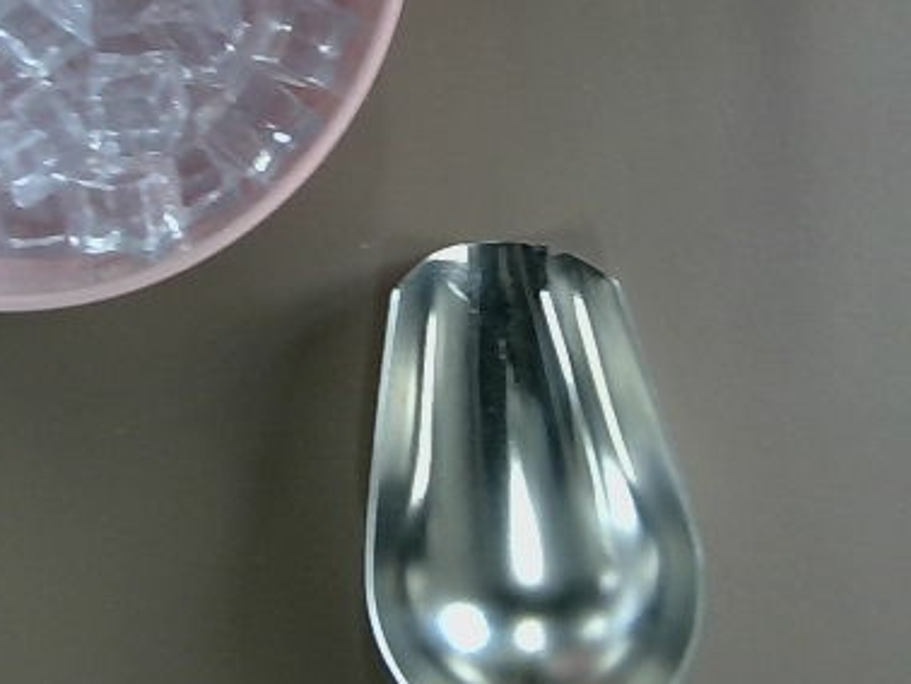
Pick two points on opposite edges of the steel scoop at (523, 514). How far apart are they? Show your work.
Actual size ≈ 9.6 cm
Edge pixels: (369, 514), (688, 514)
Size in the image = 688 − 369 = 319 px
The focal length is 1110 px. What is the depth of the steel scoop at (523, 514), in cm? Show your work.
Distance from the camera = focal length × actual size ÷ size in the image = 1110 × 9.6 ÷ 319 = 33.4 cm
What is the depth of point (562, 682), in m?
0.34
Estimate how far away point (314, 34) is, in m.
0.30
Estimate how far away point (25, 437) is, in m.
0.37
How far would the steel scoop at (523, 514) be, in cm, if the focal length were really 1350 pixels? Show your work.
Distance from the camera = focal length × actual size ÷ size in the image = 1350 × 9.6 ÷ 319 = 40.6 cm
